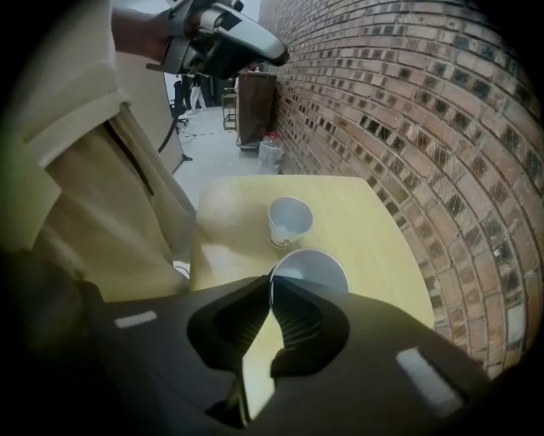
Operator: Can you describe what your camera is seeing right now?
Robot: My dark gripper is reaching over a pale yellow tabletop with two light-coloured cups on it, beside a brick wall, with a person in beige trousers standing on the left.
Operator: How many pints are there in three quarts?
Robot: There are six pints in three quarts.
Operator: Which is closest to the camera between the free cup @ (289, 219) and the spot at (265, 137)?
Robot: free cup @ (289, 219)
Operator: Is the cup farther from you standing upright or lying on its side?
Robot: It is standing upright.
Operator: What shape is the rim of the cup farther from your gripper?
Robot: Its rim is round.
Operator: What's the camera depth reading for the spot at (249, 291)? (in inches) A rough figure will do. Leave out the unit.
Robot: 3
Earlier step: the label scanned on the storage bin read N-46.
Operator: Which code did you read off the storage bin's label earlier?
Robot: The storage bin's label read N-46.
